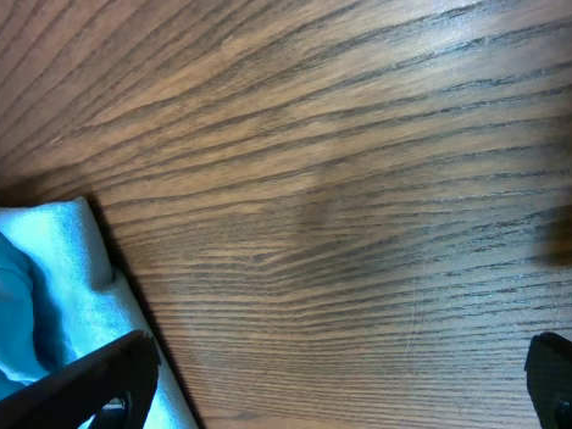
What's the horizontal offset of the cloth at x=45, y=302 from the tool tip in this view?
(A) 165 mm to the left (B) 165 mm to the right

A

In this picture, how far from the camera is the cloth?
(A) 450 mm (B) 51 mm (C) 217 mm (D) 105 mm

C

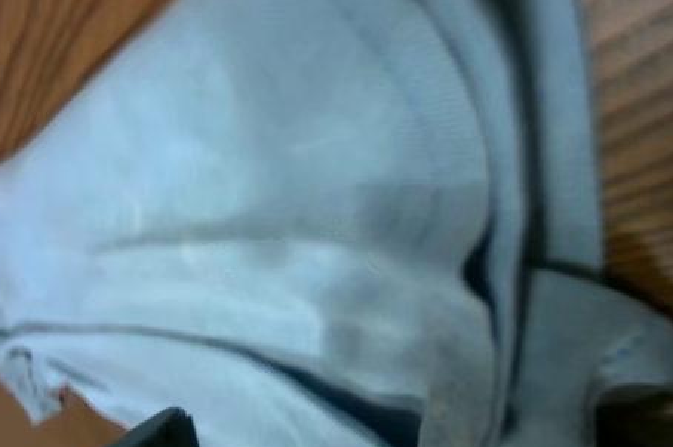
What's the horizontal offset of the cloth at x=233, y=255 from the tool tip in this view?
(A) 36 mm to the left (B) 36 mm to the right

A

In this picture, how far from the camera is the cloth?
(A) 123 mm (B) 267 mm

A

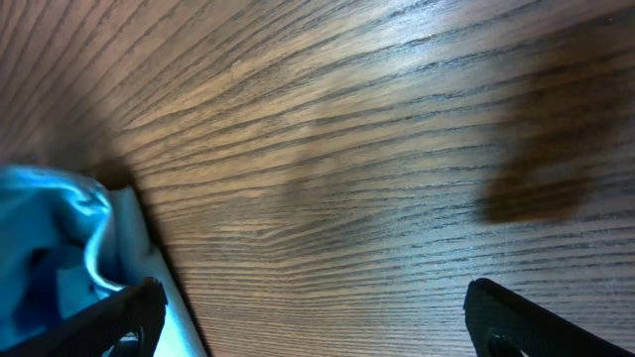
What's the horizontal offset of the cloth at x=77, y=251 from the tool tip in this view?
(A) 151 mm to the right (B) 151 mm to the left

B

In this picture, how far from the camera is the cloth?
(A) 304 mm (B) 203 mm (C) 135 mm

B

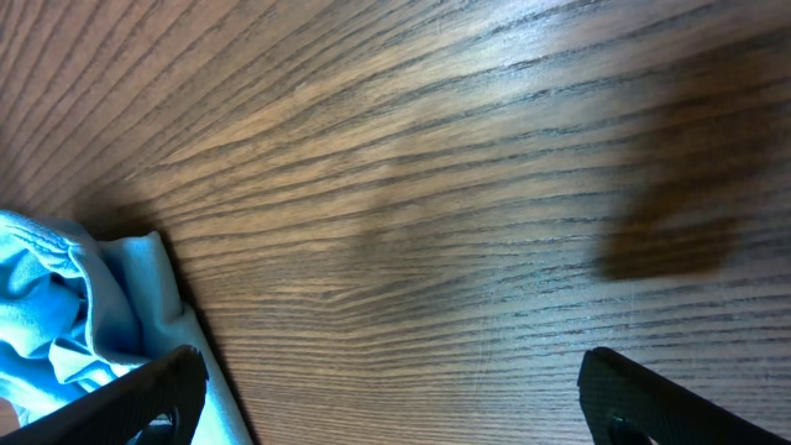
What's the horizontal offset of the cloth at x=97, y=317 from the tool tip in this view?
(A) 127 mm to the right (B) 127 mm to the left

B

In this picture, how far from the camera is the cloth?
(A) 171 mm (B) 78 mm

A

